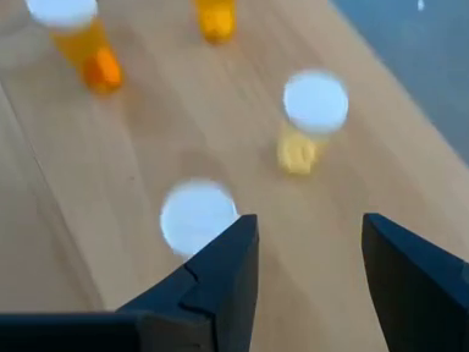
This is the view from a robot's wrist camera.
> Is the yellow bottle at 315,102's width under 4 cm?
Yep.
